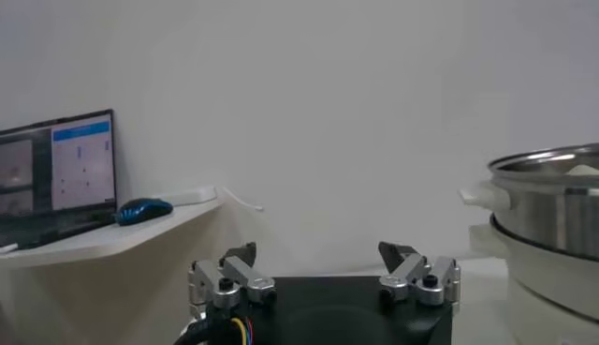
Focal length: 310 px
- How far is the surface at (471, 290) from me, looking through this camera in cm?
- 51.9 centimetres
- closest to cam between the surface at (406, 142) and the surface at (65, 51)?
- the surface at (406, 142)
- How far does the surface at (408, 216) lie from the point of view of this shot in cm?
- 65.5 centimetres
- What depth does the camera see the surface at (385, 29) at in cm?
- 62.8 centimetres
